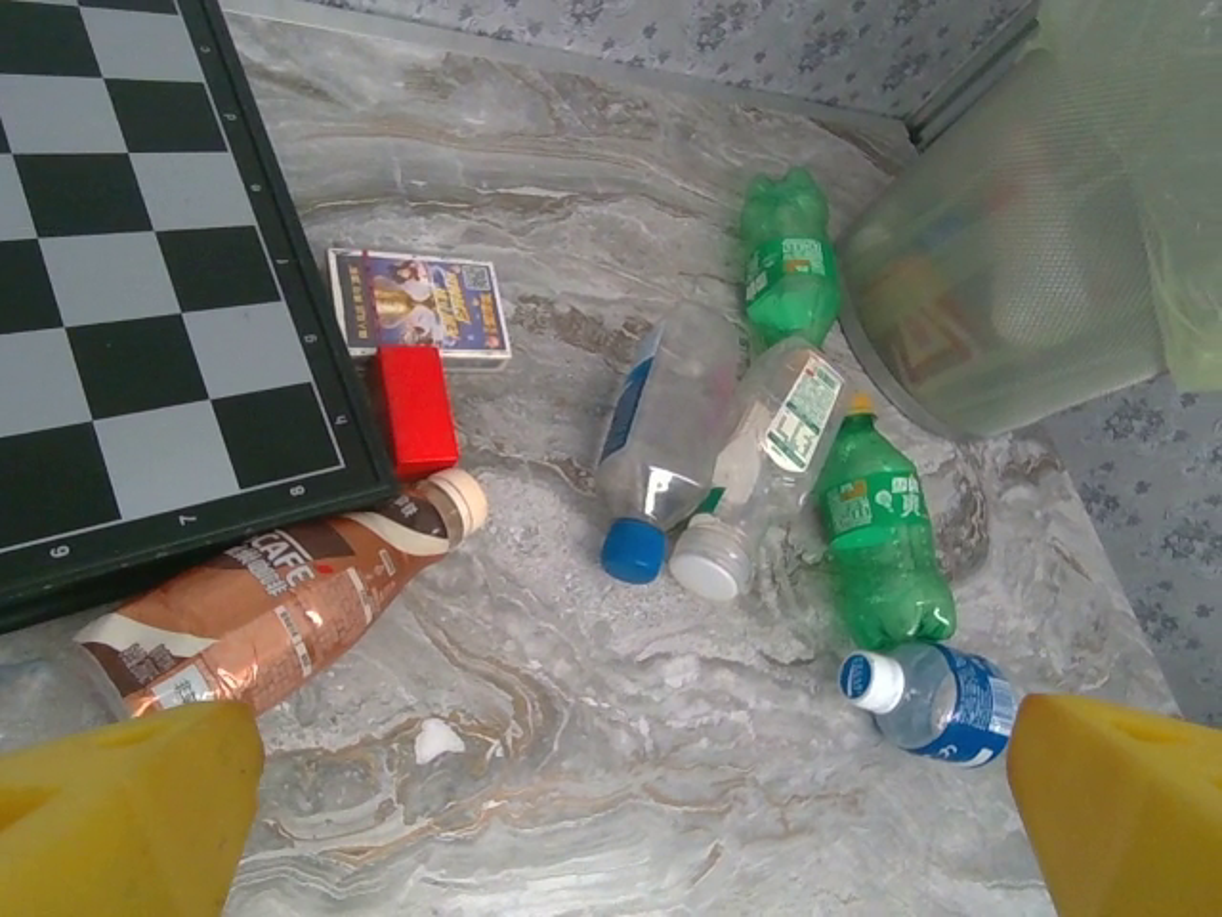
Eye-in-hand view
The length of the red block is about 6.4 cm.
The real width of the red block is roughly 3.0 cm.
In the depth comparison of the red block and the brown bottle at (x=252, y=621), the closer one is the brown bottle.
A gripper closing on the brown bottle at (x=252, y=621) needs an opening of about 5.4 cm.
